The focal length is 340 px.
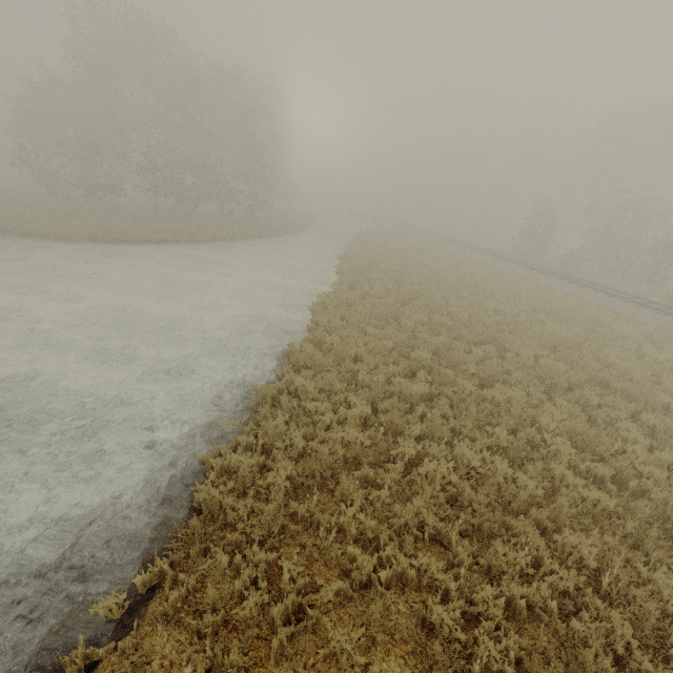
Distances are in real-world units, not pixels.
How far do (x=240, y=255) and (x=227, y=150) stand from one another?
1763cm

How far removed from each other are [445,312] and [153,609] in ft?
44.4

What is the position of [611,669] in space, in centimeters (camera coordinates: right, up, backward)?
(308, -373, -377)

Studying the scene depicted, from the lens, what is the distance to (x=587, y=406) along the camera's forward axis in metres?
9.07

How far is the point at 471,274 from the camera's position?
23234 mm

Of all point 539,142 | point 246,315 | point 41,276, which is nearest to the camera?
point 246,315

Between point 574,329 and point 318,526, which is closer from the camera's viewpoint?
point 318,526

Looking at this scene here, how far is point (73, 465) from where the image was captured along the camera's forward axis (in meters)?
6.06

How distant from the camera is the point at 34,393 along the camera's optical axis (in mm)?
7891

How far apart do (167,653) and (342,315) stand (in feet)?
35.9

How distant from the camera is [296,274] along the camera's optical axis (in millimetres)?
20391

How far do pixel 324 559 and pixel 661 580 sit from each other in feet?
14.8

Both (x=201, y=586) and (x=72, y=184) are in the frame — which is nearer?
(x=201, y=586)

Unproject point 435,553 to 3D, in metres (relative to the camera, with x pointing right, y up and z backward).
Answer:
(1.50, -3.27, -5.06)

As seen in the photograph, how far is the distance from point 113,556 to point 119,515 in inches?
27.0

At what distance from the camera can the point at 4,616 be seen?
392 cm

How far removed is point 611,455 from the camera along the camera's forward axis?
766cm

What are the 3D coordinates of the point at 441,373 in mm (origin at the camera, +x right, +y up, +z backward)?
(2971, -1060, -9555)

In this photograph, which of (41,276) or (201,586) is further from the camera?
(41,276)

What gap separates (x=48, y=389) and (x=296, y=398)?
233 inches

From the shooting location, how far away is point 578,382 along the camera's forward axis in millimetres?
10023

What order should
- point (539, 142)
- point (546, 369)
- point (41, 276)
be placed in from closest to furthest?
point (546, 369)
point (41, 276)
point (539, 142)
